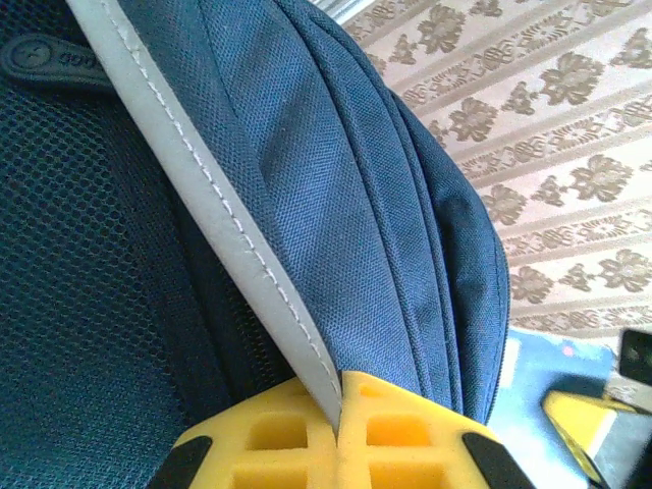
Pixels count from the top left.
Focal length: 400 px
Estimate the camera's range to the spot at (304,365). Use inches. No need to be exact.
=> approximately 3 in
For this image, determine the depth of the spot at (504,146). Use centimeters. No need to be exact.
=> approximately 59 cm
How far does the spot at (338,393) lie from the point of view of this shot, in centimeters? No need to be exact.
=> approximately 7 cm
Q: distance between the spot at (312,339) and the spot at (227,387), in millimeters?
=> approximately 30 mm
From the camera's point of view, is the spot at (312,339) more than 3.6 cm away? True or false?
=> true
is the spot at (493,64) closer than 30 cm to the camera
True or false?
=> false
